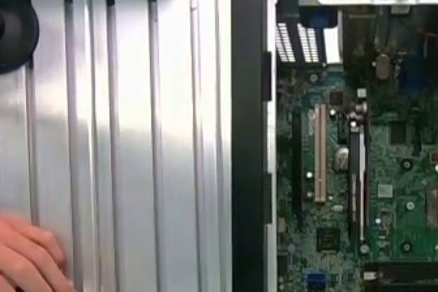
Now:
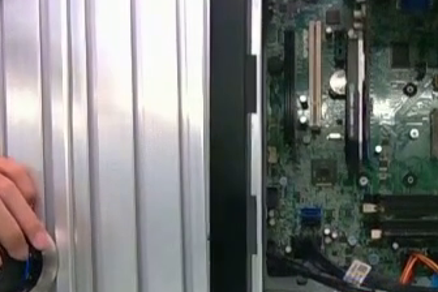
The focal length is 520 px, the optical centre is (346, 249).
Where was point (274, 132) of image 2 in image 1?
[282, 203]
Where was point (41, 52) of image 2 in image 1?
[68, 126]
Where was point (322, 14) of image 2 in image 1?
[326, 96]
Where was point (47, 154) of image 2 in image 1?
[75, 219]
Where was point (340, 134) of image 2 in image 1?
[343, 206]
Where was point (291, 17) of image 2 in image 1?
[298, 98]
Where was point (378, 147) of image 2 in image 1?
[378, 218]
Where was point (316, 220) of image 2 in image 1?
[321, 285]
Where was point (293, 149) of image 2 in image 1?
[300, 219]
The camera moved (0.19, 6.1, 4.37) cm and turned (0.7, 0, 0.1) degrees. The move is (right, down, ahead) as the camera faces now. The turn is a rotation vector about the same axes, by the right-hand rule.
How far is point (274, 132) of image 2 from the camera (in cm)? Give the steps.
In image 1: (282, 203)
Lens distortion: small
With the camera's turn undone = (282, 203) rotated by (-0.7, 0, -0.1) degrees = (282, 210)
Shift in y = 210 - 132 = 78 px
Pixels from centre = 210 - 249 = -39 px
Depth = (focal length * move down - pixels from centre * move ahead) / shift = (520 * 6.1 - (-39) * 4.37) / 78 = (3172 - (-170.43)) / 78 = 3342.43 / 78 = 42.9 cm
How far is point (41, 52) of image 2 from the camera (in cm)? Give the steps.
In image 1: (68, 126)
Lens distortion: too large to triangulate
Depth: about 44.7 cm
